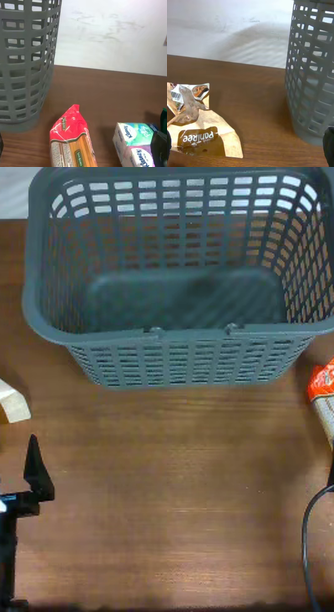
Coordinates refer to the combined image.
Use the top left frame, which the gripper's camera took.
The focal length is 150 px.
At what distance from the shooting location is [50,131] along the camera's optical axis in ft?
0.84

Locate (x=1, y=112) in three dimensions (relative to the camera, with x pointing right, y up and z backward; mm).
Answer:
(-142, -49, -252)

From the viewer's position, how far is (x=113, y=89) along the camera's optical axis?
19.62 inches

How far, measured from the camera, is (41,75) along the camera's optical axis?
0.790 ft

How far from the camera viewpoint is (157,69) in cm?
64.0

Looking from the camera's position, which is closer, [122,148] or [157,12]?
[122,148]

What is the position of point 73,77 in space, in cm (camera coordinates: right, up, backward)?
(-3.8, 2.2, -53.7)

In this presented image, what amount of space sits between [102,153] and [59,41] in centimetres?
43.4

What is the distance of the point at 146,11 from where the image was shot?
1.735ft

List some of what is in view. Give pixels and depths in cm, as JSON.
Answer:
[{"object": "Kleenex tissue pack", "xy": [133, 143], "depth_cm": 23.6}, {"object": "red spaghetti packet", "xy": [74, 138], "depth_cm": 24.9}]

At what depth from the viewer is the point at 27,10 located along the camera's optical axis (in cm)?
15.7

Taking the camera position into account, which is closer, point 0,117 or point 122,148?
point 122,148

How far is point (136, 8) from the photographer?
524 mm

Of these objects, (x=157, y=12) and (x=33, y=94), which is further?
(x=157, y=12)

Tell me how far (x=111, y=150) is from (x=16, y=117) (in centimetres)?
18.7

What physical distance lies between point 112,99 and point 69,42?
0.920 ft

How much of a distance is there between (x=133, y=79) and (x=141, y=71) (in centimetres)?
8.4

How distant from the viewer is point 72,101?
0.41 metres
